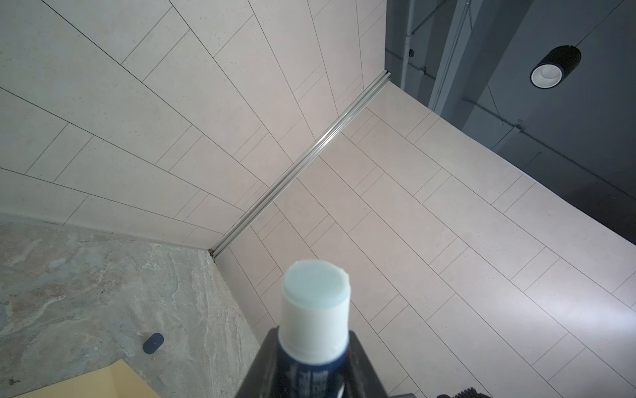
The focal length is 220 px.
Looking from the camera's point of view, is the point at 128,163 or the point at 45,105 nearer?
the point at 45,105

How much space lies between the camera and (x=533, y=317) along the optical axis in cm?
58.3

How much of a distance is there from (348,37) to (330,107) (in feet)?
0.66

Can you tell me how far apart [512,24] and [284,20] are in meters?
2.47

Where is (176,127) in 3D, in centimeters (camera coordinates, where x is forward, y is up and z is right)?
(52.0, 18.5, -30.7)

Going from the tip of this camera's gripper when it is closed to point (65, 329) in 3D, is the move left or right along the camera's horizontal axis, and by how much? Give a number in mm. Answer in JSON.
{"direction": "left", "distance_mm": 383}

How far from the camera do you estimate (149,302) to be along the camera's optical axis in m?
0.50

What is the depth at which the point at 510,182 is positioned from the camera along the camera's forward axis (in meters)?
0.67

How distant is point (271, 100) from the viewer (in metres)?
0.63

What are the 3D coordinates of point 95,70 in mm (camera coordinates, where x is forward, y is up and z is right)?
(376, 226, -358)

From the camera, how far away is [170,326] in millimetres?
504

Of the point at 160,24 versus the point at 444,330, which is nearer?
the point at 160,24

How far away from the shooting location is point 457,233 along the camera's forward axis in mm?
680

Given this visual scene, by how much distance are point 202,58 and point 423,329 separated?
0.86 m

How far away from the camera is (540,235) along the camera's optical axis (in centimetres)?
61.8

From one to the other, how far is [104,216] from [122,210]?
0.127 feet

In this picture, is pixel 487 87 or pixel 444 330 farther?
pixel 487 87

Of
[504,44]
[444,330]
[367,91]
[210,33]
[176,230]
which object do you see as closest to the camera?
[210,33]

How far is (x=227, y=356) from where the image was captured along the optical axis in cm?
57.0

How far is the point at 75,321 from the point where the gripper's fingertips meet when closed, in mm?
490

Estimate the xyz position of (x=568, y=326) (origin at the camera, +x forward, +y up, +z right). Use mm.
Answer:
(558, -267, 660)

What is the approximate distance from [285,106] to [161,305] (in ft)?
1.95

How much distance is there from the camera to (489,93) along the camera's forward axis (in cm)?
236.5

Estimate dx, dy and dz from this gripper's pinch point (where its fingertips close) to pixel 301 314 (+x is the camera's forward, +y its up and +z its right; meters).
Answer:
(-0.024, 0.021, -0.001)

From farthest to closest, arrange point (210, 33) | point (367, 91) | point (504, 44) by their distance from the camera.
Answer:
1. point (504, 44)
2. point (367, 91)
3. point (210, 33)

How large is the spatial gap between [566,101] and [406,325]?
2.62m

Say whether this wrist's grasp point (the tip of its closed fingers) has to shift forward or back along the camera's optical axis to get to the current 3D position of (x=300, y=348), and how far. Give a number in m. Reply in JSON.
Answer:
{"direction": "back", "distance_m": 0.022}
